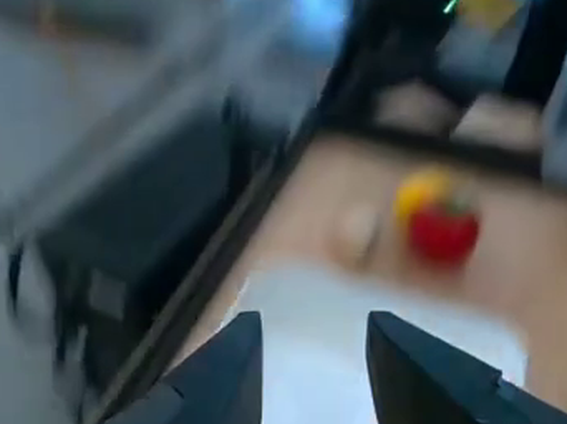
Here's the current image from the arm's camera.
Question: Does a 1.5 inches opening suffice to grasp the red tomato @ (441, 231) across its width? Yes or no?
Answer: No.

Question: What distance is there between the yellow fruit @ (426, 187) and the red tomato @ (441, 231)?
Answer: About 2.1 inches apart.

